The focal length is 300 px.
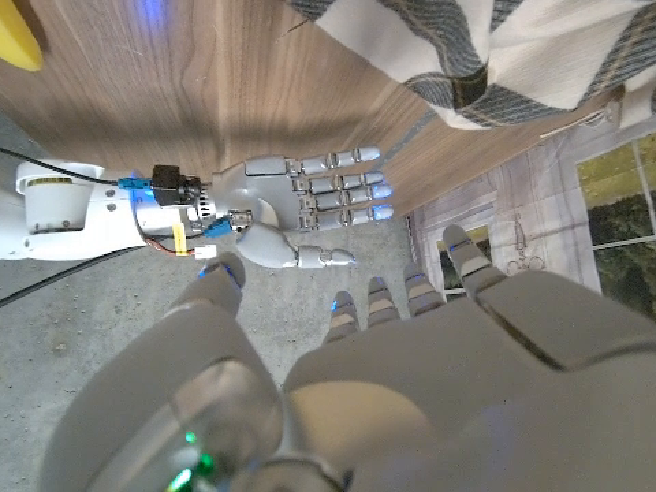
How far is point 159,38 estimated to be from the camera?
26.3cm

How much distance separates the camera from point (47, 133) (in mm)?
375

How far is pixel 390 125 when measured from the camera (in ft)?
1.37

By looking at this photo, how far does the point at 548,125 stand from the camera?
1.473ft

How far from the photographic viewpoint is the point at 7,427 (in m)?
0.62

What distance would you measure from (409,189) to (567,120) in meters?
0.31

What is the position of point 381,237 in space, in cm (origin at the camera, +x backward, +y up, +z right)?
(-95.2, 2.5, 17.3)

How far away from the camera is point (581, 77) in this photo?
0.25 m

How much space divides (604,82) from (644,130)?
0.24 metres

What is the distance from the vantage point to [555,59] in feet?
0.83

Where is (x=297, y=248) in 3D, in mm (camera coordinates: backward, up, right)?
(-326, -2, -32)

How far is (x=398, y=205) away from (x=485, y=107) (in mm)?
508

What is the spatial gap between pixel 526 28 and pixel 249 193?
287 millimetres

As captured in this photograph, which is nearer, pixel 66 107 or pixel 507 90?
pixel 507 90

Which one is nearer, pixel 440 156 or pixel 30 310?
pixel 440 156

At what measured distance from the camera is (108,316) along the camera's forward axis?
69.7 cm

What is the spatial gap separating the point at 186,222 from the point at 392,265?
0.73 metres

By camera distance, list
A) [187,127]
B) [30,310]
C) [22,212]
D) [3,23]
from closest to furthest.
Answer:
1. [3,23]
2. [22,212]
3. [187,127]
4. [30,310]

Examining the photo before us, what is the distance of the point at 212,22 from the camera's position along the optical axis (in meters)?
0.25

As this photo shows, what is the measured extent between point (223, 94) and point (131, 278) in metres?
0.56

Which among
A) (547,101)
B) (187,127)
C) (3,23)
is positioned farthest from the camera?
(187,127)

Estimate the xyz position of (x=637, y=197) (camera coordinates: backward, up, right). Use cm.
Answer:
(-39.7, 6.1, 42.6)

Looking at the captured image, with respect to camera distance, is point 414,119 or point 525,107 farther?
point 414,119
